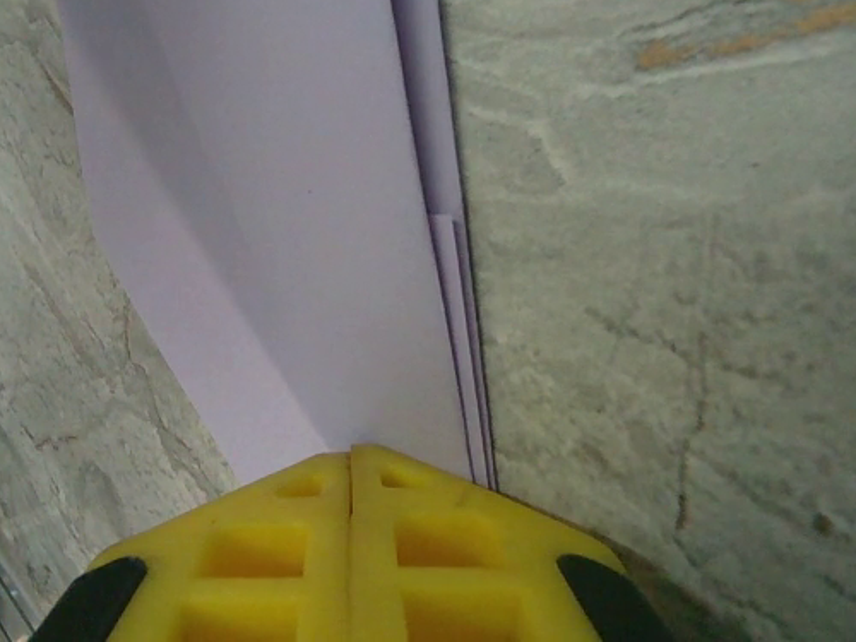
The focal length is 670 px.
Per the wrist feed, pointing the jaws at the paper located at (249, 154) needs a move up.
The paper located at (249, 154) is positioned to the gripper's left.
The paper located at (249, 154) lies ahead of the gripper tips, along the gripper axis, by 3 cm.
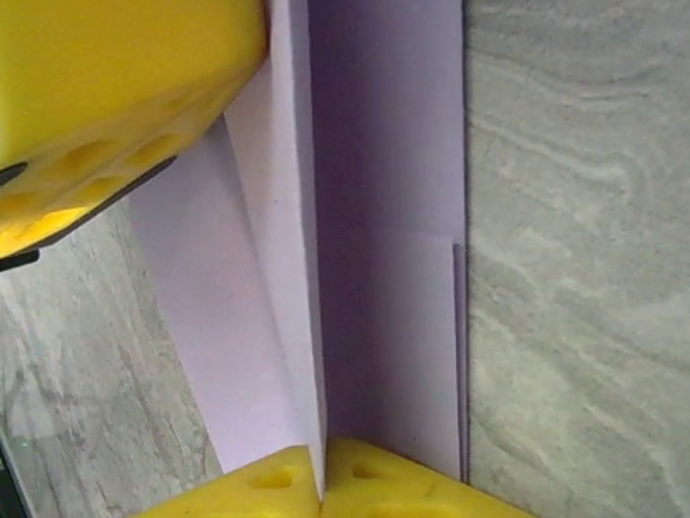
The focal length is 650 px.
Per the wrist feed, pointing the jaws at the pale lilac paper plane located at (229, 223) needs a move up.
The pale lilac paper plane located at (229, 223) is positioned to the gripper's left.
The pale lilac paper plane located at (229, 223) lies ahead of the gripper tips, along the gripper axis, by 4 cm.
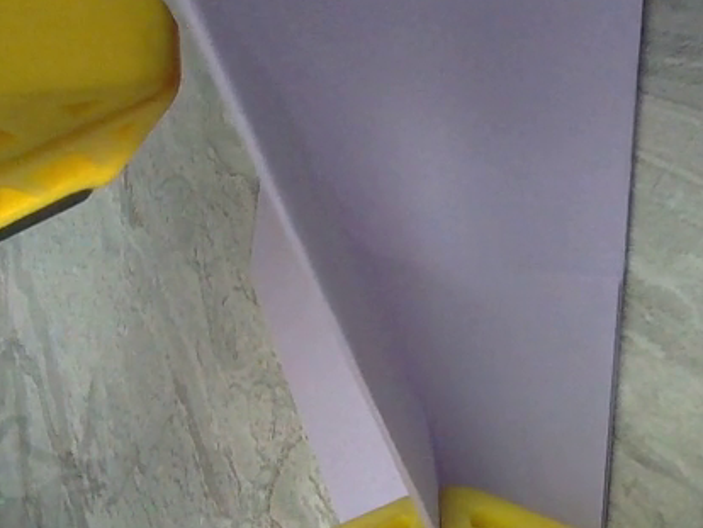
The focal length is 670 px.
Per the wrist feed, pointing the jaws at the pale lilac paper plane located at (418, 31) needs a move up.
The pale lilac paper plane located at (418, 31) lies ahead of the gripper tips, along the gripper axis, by 5 cm.
